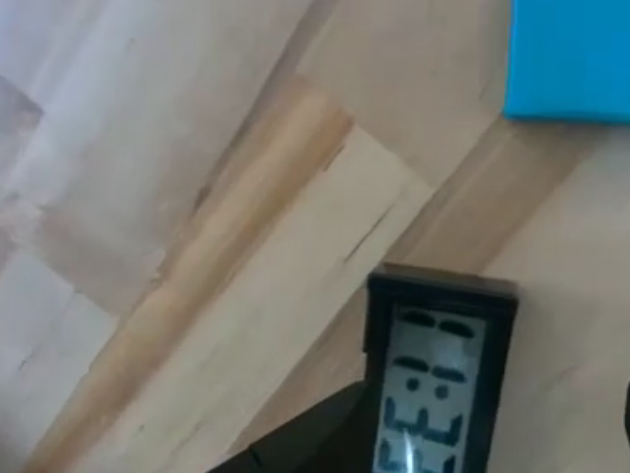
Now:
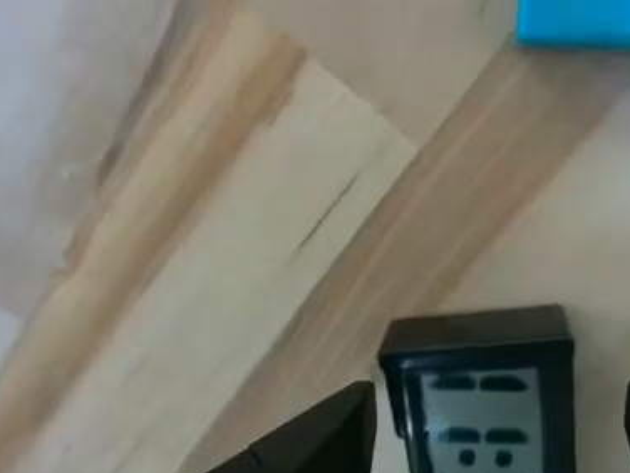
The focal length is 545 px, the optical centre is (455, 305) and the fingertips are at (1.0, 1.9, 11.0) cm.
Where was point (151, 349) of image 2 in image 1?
[218, 344]
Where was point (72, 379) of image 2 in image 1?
[152, 369]
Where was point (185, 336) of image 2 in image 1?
[246, 333]
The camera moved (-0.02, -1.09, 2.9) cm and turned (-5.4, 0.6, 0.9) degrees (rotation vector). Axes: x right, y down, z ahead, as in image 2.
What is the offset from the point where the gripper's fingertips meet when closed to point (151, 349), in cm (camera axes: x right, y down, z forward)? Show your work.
Match in image 1: (218, 344)
Lens distortion: small
With the camera's turn undone = (218, 344) rotated by (5.4, -0.6, -0.9) degrees = (212, 296)
Parallax in x = 212 - 151 = 61 px
Pixels from centre = 212 - 455 = -243 px
Depth = (focal length * move right - pixels from centre * move ahead) / parallax = (545 * (-0.02) - (-243) * 2.9) / 61 = (-10.9 - (-704.7)) / 61 = 693.8 / 61 = 11.4 cm
Right of the camera = (x - centre x) * depth / focal length = (151 - 455) * 11.4 / 545 = -6.4 cm
Down from the camera = (y - centre y) * depth / focal length = (349 - 305) * 11.4 / 545 = 0.9 cm
From the fingertips = (right, down, depth) - fingertips = (-6.4, 0.9, 11.4) - (1.0, 1.9, 11.0) = (-7.4, -1.0, 0.4) cm
Would the fingertips close on that exact spot? no
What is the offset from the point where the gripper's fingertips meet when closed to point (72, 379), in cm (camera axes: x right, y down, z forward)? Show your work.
Match in image 1: (152, 369)
Lens distortion: small
With the camera's turn undone = (152, 369) rotated by (5.4, -0.6, -0.9) degrees = (147, 322)
Parallax in x = 147 - 72 = 75 px
Pixels from centre = 147 - 455 = -308 px
Depth = (focal length * move right - pixels from centre * move ahead) / parallax = (545 * (-0.02) - (-308) * 2.9) / 75 = (-10.9 - (-893.2)) / 75 = 882.3 / 75 = 11.8 cm
Right of the camera = (x - centre x) * depth / focal length = (72 - 455) * 11.8 / 545 = -8.3 cm
Down from the camera = (y - centre y) * depth / focal length = (379 - 305) * 11.8 / 545 = 1.6 cm
From the fingertips = (right, down, depth) - fingertips = (-8.3, 1.6, 11.8) - (1.0, 1.9, 11.0) = (-9.3, -0.3, 0.8) cm
Would the fingertips close on that exact spot? no
